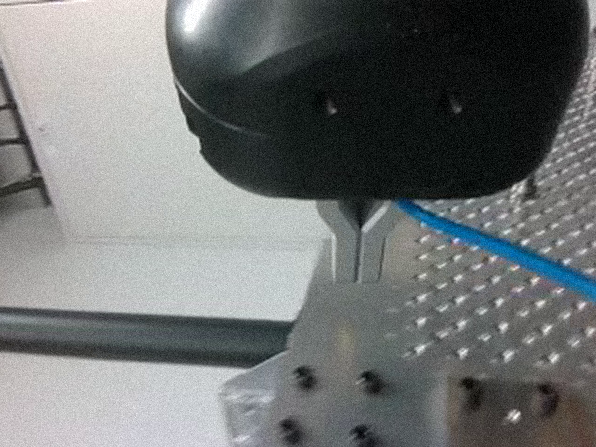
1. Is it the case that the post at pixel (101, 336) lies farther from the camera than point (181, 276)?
no
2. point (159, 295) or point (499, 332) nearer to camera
point (499, 332)
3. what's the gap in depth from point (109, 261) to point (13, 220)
0.28 meters
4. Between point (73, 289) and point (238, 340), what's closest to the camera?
point (238, 340)
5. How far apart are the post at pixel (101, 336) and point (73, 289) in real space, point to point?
1.29 meters
